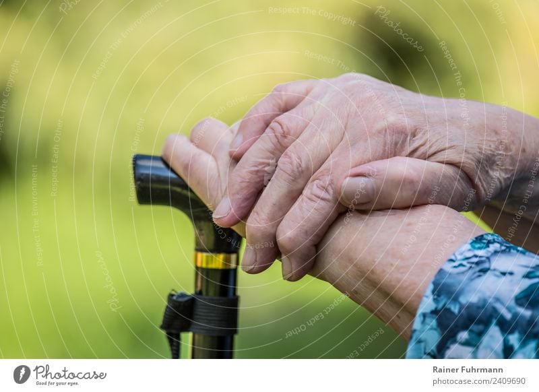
Before the grasp: does the cane shaft fit within a 3 centimetres grip aperture?
[A] Yes [B] No
Answer:
A
Estimate the distance between the camera and the cane shaft.
[A] 45.0 centimetres [B] 24.2 centimetres
Answer:
A
